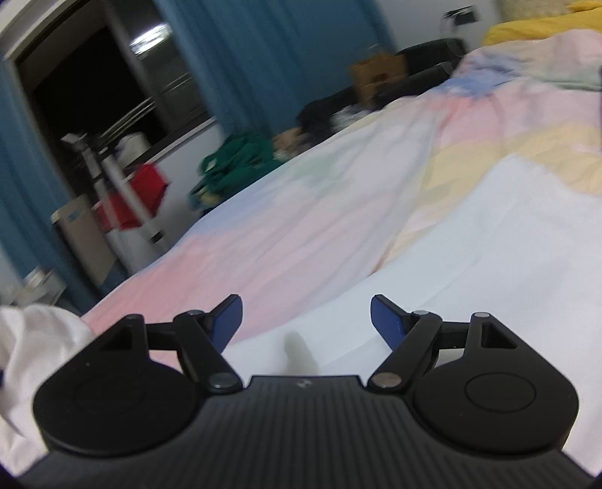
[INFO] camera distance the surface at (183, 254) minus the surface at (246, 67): -90.0cm
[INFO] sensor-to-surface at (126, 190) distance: 98.4cm
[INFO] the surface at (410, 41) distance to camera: 146.4cm
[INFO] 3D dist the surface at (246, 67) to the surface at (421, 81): 100.3cm
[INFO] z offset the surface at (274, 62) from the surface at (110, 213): 45.4cm
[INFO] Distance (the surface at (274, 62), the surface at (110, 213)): 124.0cm
